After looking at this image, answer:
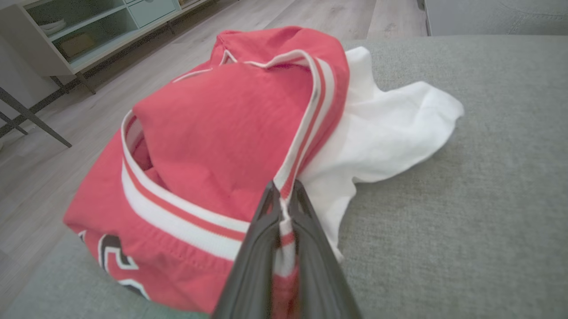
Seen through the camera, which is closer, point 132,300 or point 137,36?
point 132,300

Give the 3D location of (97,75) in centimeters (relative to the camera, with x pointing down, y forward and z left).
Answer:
(-67.6, 150.0, 134.6)

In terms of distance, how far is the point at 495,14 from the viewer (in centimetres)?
37.9

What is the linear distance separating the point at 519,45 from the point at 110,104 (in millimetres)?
1525

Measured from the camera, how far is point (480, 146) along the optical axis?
11.1cm

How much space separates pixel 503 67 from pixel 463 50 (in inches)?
1.63

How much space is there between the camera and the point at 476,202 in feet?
0.307

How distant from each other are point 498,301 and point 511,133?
92mm

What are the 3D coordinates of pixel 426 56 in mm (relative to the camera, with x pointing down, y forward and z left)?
(-100, 187, -125)

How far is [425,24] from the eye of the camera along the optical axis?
1126 millimetres

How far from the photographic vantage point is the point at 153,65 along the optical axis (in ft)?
4.655

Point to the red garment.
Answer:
(213, 146)

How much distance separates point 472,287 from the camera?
0.075 m

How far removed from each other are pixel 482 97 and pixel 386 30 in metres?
1.306

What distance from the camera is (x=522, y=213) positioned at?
0.087m

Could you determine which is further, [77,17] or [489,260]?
[77,17]

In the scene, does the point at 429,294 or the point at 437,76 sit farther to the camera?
the point at 437,76

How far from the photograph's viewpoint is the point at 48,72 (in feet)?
3.880
